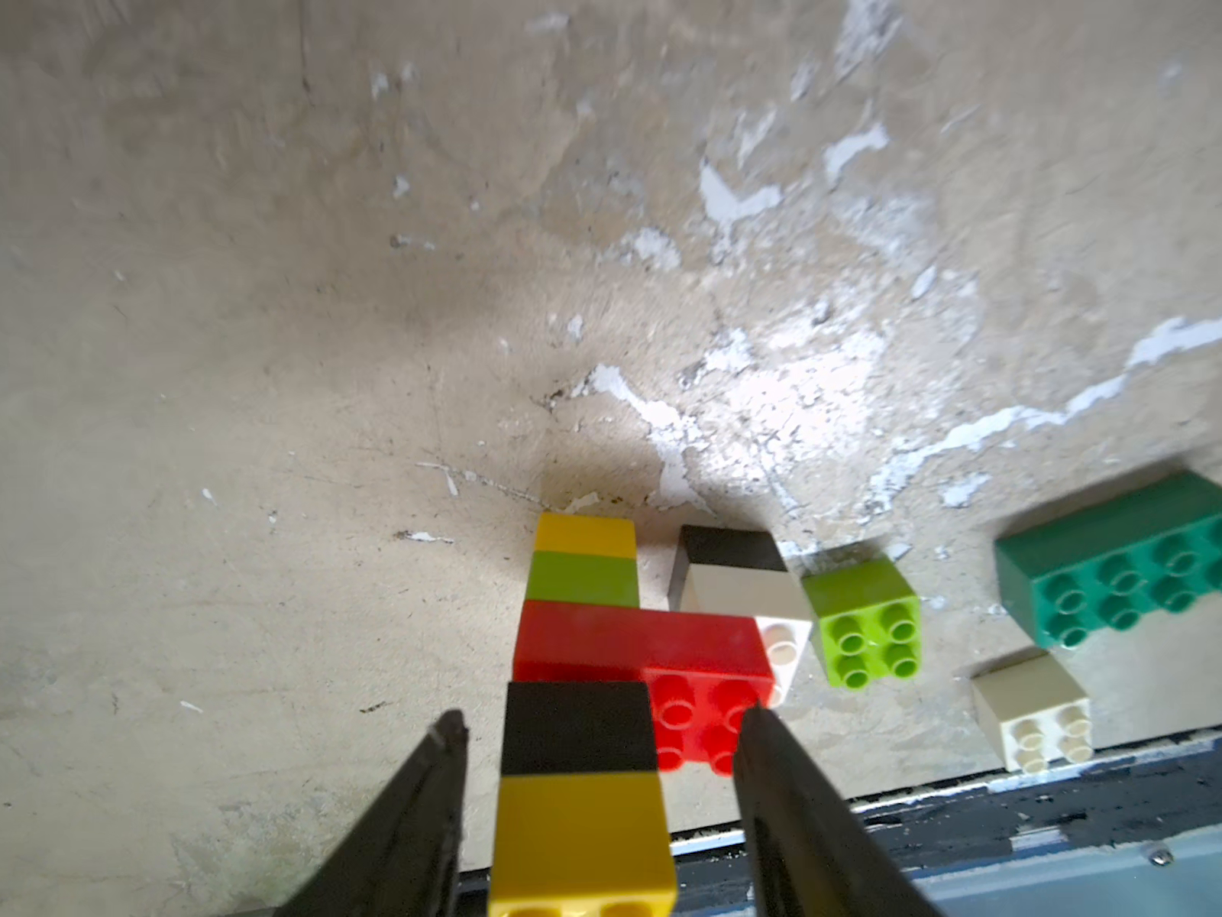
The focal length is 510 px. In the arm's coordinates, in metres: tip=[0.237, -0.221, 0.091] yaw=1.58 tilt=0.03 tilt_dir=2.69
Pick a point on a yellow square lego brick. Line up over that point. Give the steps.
Yellow square lego brick: at (581, 848)
Going straight down, the gripper lands at: (610, 500)
Gap right in the picture ≈ -0.005 m
Gap up in the picture ≈ -0.011 m
Picture right, in the arm's axes = (cos(yaw), sin(yaw)) = (cos(1.58), sin(1.58)) = (-0.009, 1.000)
Picture up, in the arm's axes = (-sin(yaw), cos(yaw)) = (-1.000, -0.009)
Move = gap right × picture right + gap up × picture up = -0.005 × (-0.009, 1.000) + (-0.011) × (-1.000, -0.009) = (0.011, -0.005) m
Target = tip + move = (0.237, -0.221) + (0.011, -0.005) = (0.248, -0.226) m
Distance to move = √(0.011² + (-0.005)²) = 0.012 m
Lined up already (within 0.02 m)? 0.012 < 0.02, so yes
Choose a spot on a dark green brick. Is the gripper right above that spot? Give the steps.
Dark green brick: at (1156, 549)
Going straight down, the gripper lands at: (610, 500)
Gap right in the picture ≈ 0.169 m
Gap up in the picture ≈ -0.009 m
Picture right, in the arm's axes = (cos(yaw), sin(yaw)) = (cos(1.58), sin(1.58)) = (-0.009, 1.000)
Picture up, in the arm's axes = (-sin(yaw), cos(yaw)) = (-1.000, -0.009)
Move = gap right × picture right + gap up × picture up = 0.169 × (-0.009, 1.000) + (-0.009) × (-1.000, -0.009) = (0.007, 0.169) m
Target = tip + move = (0.237, -0.221) + (0.007, 0.169) = (0.244, -0.052) m
Distance to move = √(0.007² + 0.169²) = 0.169 m
Lined up (within 0.02 m)? 0.169 ≥ 0.02, so no
